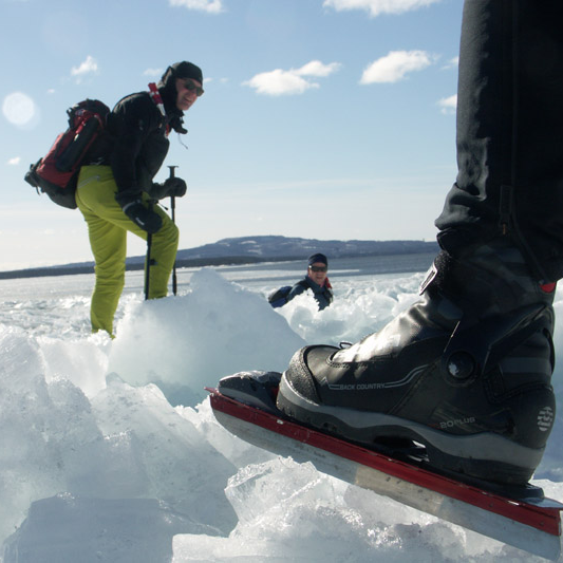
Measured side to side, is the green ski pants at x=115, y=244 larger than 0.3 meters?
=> yes
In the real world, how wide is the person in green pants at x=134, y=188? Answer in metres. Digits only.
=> 0.52
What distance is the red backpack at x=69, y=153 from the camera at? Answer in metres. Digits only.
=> 3.75
